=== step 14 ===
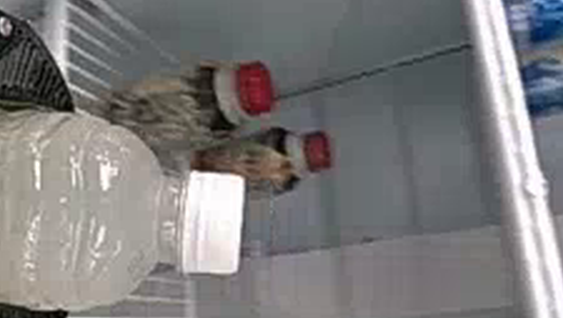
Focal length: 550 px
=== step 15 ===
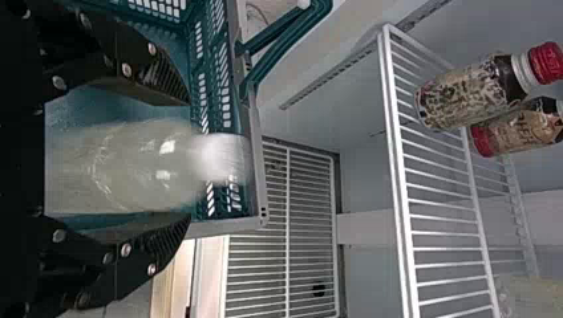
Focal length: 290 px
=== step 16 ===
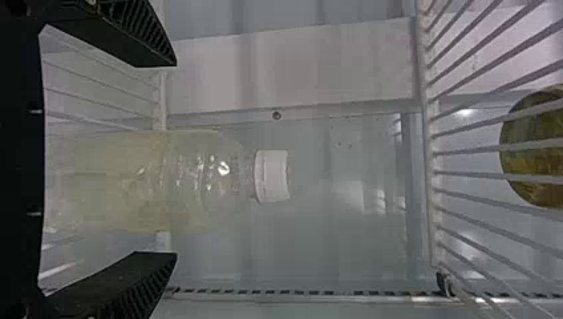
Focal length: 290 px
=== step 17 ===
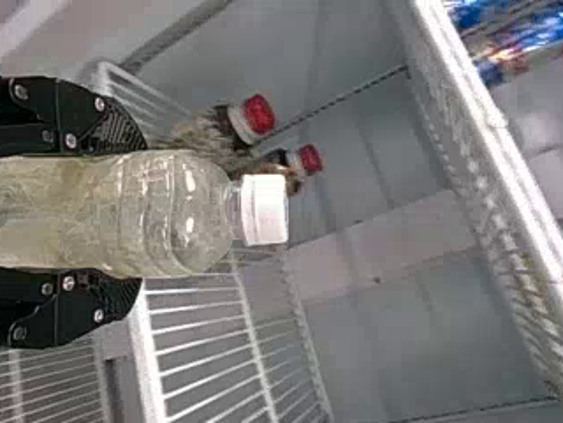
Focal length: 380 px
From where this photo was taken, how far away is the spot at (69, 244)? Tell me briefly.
Estimated at 14.2cm.
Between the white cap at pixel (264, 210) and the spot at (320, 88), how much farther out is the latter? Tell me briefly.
Roughly 42.0cm.
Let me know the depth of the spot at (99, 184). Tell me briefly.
Maybe 14.2cm.
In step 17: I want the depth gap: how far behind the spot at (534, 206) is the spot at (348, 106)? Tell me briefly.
Around 42.7cm, I think.
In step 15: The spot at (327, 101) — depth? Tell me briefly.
The spot at (327, 101) sits about 58.5cm away.
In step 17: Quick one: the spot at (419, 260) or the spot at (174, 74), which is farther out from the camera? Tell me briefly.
That would be the spot at (419, 260).
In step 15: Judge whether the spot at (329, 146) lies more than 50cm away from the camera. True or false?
true
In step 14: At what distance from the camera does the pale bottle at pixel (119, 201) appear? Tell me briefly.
Around 14.7cm.
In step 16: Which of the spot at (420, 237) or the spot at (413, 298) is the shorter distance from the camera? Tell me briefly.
The spot at (413, 298), by the look of it.
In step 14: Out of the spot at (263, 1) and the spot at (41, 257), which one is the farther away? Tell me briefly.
The spot at (263, 1) is deeper.
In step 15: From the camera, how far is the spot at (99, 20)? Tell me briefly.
Somewhere near 11.1cm.
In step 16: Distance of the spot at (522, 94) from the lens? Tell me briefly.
27.5cm or so.
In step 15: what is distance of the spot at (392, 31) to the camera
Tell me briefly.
The depth is 37.4cm.
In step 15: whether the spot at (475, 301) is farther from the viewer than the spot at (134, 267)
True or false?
true
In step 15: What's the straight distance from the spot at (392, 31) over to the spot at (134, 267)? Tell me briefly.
About 38.6cm, straight-line.
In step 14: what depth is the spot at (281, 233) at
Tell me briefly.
66.9cm from the camera.
